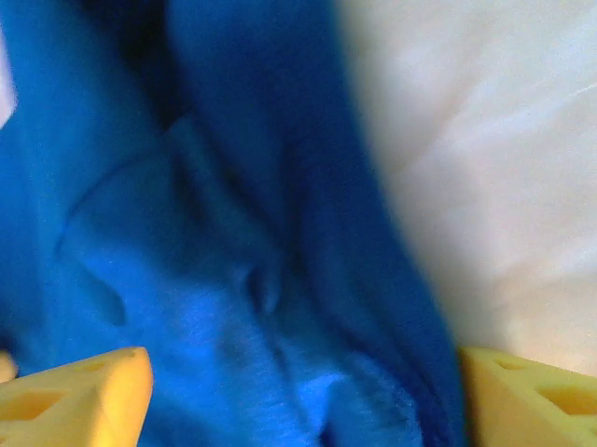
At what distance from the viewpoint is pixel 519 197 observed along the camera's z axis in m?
0.08

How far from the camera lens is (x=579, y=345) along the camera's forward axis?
3.13 inches

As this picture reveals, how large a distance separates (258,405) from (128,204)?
0.07 m

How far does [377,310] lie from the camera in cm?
9.6

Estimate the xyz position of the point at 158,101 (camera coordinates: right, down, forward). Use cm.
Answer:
(-4.3, -3.8, 11.1)

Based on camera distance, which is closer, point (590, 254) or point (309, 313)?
point (590, 254)

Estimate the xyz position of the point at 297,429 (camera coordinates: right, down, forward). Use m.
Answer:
(0.000, 0.058, 0.104)

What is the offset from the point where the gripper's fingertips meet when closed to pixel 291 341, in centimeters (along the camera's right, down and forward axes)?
(-0.3, -0.4, 0.7)

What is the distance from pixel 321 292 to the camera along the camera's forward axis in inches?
3.95

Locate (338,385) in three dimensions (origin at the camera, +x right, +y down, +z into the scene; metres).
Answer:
(0.010, 0.042, 0.096)

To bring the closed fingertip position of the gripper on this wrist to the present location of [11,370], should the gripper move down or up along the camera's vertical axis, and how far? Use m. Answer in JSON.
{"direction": "down", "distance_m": 0.042}

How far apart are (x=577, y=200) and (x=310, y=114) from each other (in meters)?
0.06

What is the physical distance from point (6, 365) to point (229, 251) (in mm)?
178

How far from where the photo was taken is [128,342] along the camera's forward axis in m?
0.13

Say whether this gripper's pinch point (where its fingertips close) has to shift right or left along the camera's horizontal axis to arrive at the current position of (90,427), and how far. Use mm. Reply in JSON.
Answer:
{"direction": "left", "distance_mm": 40}

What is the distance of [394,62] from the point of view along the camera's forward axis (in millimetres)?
89

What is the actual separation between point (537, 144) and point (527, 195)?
0.035ft

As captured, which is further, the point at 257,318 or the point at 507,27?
the point at 257,318

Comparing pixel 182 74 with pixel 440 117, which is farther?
pixel 182 74

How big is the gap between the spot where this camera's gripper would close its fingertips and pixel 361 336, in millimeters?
17

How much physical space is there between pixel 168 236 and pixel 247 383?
0.159 feet

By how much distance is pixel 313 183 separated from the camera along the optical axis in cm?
10.0

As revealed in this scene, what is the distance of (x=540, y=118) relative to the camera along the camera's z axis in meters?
0.08

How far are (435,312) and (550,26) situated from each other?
67mm

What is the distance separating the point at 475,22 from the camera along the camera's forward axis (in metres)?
0.08
